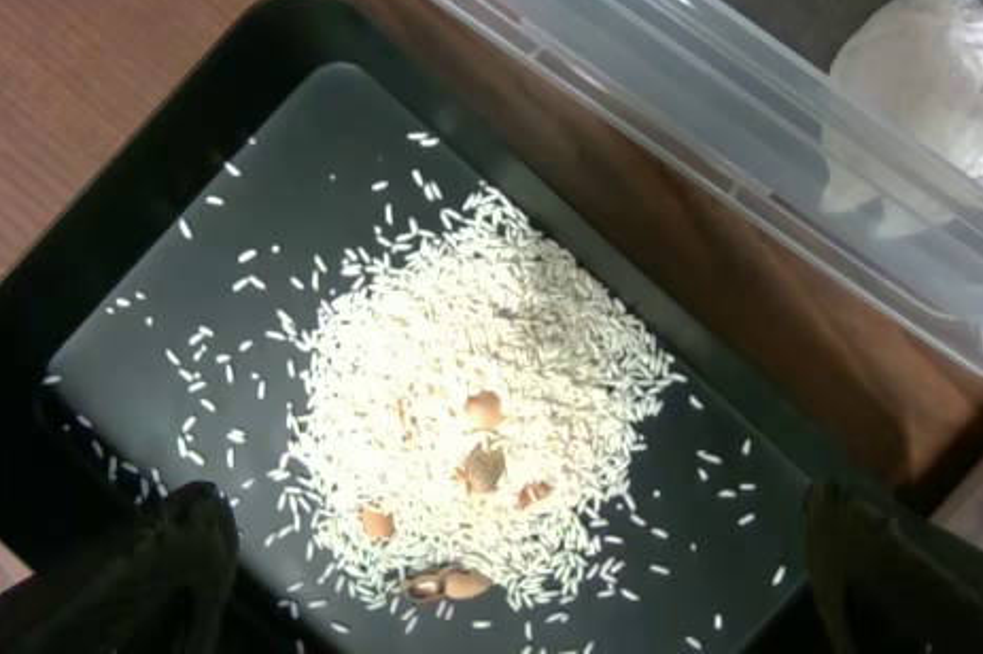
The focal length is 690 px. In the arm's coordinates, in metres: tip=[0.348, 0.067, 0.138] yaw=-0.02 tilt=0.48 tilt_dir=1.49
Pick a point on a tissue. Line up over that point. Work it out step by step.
Tissue: at (962, 71)
Spot straight below the gripper: (496, 382)
Offset right in the picture ~ 0.138 m
Offset up in the picture ~ 0.098 m
Picture right, in the arm's axes = (cos(yaw), sin(yaw)) = (cos(-0.02), sin(-0.02)) = (1.000, -0.020)
Picture up, in the arm's axes = (-sin(yaw), cos(yaw)) = (0.020, 1.000)
Move = offset right * picture right + offset up * picture up = 0.138 * (1.000, -0.020) + 0.098 * (0.020, 1.000) = (0.140, 0.095) m
New position = tip + move = (0.348, 0.067) + (0.140, 0.095) = (0.488, 0.162) m
Distance to move = sqrt(0.140**2 + 0.095**2) = 0.169 m
Lined up already (within 0.02 m)? 0.169 >= 0.02, so no
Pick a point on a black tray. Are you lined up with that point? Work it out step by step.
Black tray: at (105, 283)
Spot straight below the gripper: (496, 382)
Offset right in the picture ~ -0.136 m
Offset up in the picture ~ 0.033 m
Picture right, in the arm's axes = (cos(yaw), sin(yaw)) = (cos(-0.02), sin(-0.02)) = (1.000, -0.020)
Picture up, in the arm's axes = (-sin(yaw), cos(yaw)) = (0.020, 1.000)
Move = offset right * picture right + offset up * picture up = -0.136 * (1.000, -0.020) + 0.033 * (0.020, 1.000) = (-0.135, 0.036) m
New position = tip + move = (0.348, 0.067) + (-0.135, 0.036) = (0.213, 0.103) m
Distance to move = sqrt((-0.135)**2 + 0.036**2) = 0.140 m
Lined up (within 0.02 m)? 0.140 >= 0.02, so no
